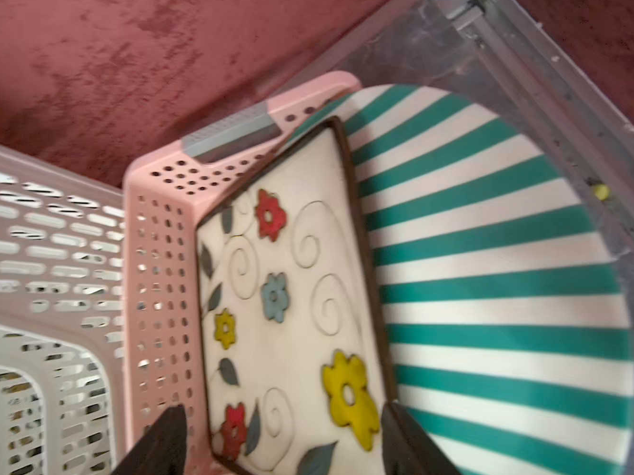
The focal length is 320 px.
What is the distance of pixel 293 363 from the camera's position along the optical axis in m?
0.223

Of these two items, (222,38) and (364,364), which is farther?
(222,38)

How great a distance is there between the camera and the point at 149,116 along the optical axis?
308mm

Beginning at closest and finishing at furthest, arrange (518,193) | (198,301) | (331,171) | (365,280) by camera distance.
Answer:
(518,193) → (365,280) → (331,171) → (198,301)

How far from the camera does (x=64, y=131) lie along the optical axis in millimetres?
276

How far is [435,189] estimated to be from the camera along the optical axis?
164mm

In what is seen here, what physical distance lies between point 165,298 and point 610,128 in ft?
1.217

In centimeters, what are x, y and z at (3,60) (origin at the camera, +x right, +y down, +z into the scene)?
(-22.8, -12.0, 20.7)

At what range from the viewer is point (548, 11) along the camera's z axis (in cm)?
27.8

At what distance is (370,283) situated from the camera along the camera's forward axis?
0.174 metres

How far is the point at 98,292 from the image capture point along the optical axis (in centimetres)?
24.3

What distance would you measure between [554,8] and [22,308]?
0.436m

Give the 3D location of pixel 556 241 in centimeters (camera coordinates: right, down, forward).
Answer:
(8.7, 0.1, 13.0)

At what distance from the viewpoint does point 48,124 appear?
26.3 cm

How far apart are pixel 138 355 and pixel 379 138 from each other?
23.7 centimetres

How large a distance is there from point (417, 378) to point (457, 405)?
0.019 m

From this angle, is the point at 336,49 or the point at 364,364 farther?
the point at 336,49

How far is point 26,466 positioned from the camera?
286mm

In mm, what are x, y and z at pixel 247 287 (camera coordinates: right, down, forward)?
(-61, 40, 270)

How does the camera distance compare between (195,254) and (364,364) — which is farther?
(195,254)

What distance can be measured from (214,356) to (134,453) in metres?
0.241

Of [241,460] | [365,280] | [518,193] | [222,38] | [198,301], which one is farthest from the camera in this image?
[198,301]

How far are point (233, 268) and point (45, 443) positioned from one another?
0.209m
